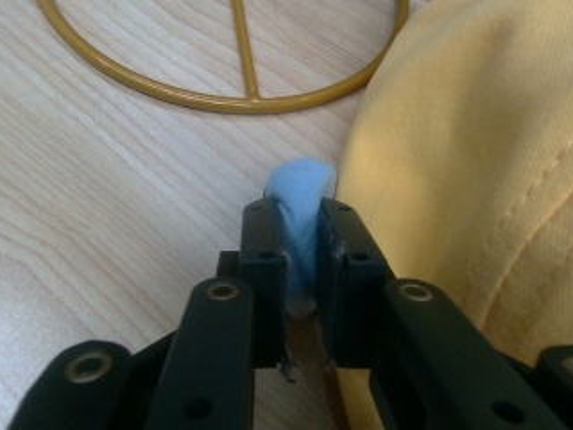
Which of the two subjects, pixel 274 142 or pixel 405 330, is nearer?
pixel 405 330

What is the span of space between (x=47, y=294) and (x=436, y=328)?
0.096m

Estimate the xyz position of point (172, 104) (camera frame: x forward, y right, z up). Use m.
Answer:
(0.134, -0.040, 0.039)

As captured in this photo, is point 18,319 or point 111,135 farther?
point 111,135

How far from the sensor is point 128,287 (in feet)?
0.349

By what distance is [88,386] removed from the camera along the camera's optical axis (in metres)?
0.052

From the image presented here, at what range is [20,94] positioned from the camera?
0.400ft

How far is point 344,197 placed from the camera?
0.115m

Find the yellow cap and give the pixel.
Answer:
(505, 180)

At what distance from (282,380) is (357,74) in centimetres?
11.4

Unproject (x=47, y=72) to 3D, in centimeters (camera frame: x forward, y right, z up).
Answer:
(12.7, -8.2, 4.9)

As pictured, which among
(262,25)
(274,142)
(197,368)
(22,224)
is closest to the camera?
(197,368)

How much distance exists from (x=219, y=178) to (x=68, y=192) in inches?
1.82

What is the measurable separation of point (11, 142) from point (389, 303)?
0.392 ft

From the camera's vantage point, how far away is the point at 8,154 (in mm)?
113

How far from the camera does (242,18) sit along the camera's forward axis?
154 millimetres

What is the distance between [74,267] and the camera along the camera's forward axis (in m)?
0.105

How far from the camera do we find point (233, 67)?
14.6 centimetres
